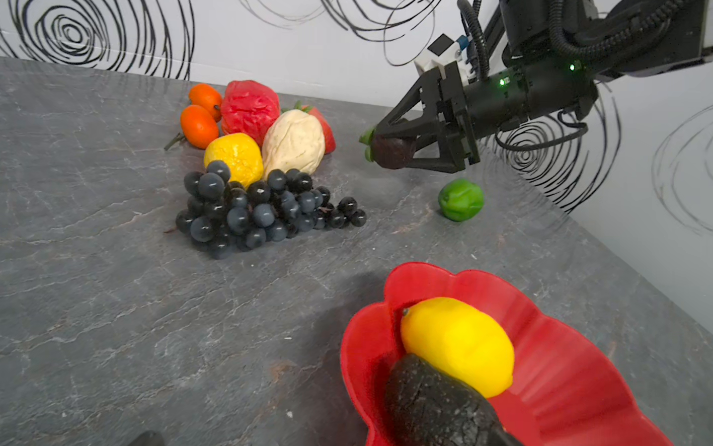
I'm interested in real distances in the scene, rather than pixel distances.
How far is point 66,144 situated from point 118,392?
0.25 m

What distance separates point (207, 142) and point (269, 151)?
0.07 metres

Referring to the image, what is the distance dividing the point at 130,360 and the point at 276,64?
0.52m

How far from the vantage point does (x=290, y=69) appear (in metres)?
0.61

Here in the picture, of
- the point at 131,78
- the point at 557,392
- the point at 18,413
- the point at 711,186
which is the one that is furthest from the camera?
the point at 711,186

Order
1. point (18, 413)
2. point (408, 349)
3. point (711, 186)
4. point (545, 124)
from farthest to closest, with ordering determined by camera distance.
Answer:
1. point (545, 124)
2. point (711, 186)
3. point (408, 349)
4. point (18, 413)

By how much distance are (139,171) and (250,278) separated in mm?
156

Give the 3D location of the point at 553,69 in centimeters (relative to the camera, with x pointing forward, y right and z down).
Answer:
(35.0, 18.4, -13.4)

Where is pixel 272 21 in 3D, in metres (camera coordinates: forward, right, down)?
(0.555, -0.137, -0.299)

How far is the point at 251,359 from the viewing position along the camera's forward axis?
22.5cm

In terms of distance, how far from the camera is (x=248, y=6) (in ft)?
1.72

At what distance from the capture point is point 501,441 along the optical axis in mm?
87

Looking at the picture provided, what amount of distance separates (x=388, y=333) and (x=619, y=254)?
2.008 feet

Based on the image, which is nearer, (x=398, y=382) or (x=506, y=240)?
(x=398, y=382)

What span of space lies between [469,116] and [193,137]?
29.6 cm

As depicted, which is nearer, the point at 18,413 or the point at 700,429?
the point at 18,413

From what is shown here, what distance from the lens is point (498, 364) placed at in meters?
0.24

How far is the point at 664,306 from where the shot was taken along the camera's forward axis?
21.32 inches

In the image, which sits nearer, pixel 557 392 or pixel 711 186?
pixel 557 392

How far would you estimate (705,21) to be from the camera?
11.00 inches

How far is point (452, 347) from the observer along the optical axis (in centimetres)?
23.1

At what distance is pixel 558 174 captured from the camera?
73.7 cm

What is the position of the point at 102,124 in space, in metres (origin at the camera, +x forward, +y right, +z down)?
(0.344, -0.271, -0.097)
